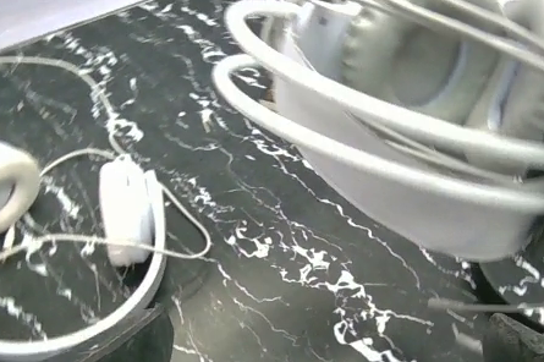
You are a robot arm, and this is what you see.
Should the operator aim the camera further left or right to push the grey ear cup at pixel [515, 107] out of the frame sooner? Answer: left
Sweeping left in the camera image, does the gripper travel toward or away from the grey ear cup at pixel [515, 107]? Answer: away from
